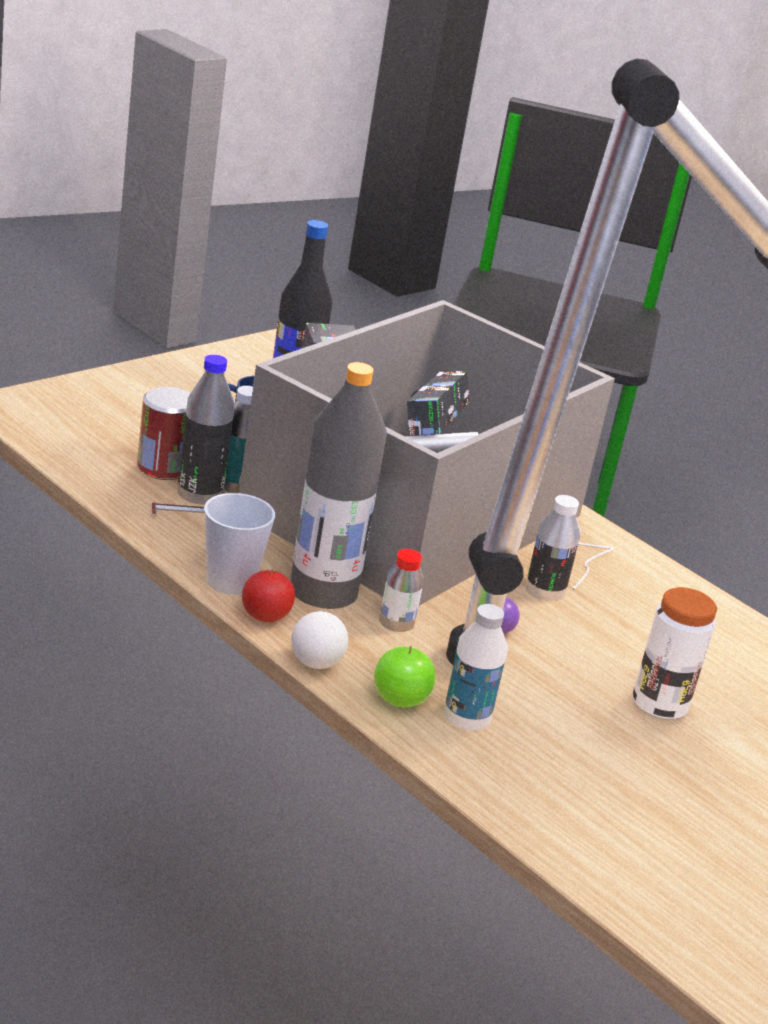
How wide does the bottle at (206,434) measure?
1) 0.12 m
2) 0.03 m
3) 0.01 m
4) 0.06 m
4
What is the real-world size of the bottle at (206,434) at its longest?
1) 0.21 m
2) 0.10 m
1
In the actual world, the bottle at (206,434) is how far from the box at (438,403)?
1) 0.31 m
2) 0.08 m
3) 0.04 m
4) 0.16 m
1
